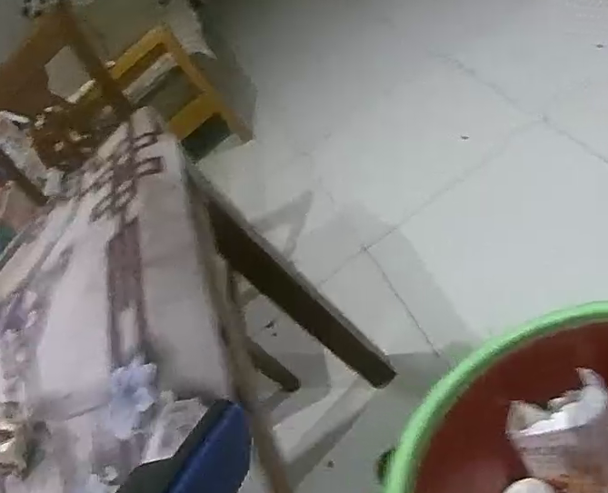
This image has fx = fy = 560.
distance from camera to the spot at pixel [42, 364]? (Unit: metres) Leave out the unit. 0.495
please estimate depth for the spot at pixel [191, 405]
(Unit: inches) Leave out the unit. 13.5
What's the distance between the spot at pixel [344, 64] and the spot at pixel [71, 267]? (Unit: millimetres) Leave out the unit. 1825
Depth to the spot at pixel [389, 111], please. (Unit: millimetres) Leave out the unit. 1794
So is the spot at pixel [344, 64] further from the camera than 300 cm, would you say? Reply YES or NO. NO.
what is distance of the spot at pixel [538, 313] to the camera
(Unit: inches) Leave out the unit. 41.0
